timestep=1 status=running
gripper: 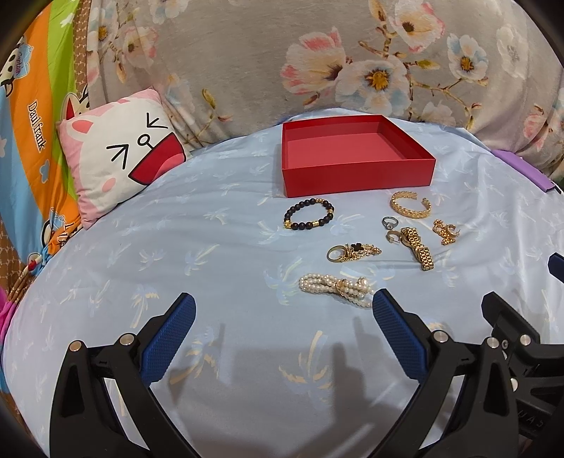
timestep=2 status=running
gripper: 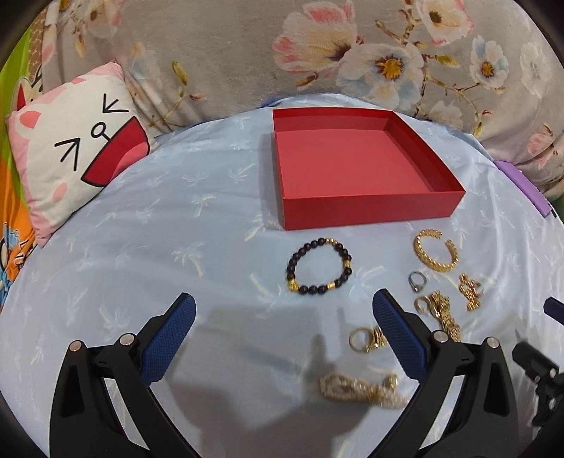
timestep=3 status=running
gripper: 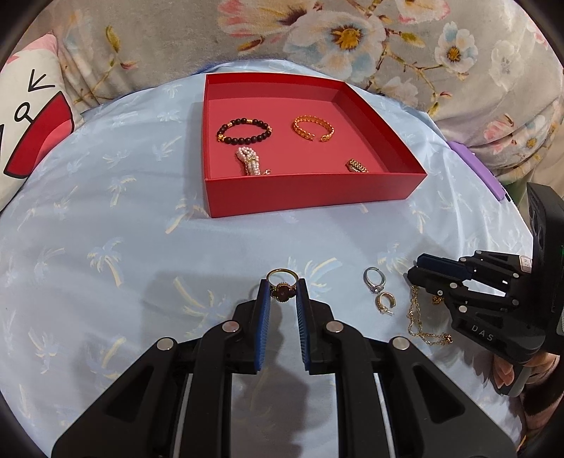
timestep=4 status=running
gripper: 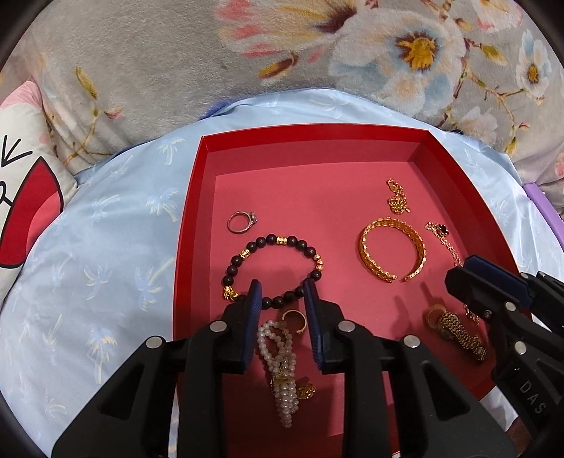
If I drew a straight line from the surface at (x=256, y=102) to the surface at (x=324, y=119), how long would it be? 94 millimeters
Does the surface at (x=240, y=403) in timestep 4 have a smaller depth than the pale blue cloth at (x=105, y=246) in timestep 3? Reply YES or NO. YES
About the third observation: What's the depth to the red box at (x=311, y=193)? 189 millimeters
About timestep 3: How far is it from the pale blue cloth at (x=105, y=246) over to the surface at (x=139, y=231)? 37 millimeters
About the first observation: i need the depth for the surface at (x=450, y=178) 303 millimeters
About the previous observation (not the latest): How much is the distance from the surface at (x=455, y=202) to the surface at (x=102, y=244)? 466 millimeters
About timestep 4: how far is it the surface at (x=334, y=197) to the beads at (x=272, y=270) 88 millimeters
